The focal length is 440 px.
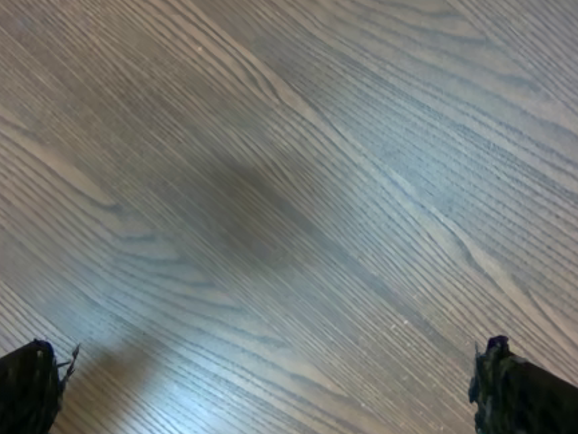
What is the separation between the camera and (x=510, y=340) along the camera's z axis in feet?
1.184

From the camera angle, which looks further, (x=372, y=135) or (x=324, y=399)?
(x=324, y=399)

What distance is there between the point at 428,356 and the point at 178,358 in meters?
0.210

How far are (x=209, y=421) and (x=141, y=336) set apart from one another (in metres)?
0.094

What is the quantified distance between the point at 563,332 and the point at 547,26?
0.793 feet

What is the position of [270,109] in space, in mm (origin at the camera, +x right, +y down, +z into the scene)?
(-15, -85, 342)

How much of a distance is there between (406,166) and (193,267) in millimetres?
190

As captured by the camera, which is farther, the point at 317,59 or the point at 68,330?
the point at 68,330

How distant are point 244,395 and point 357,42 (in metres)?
0.304

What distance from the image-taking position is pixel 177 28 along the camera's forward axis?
336 millimetres

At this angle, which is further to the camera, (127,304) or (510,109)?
(127,304)

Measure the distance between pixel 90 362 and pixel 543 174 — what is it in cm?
40.5

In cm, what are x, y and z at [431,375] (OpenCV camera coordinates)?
(11.8, 13.2, 36.5)

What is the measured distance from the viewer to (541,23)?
1.090 ft

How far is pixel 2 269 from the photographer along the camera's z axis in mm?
361

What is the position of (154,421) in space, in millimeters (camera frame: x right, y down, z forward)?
(-118, 178, 375)

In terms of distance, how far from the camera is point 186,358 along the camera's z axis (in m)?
0.367

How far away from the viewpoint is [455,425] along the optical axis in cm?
37.0

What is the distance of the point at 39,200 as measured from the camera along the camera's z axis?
35.3 centimetres

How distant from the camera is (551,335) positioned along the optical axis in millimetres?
360

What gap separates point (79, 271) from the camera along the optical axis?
0.360m
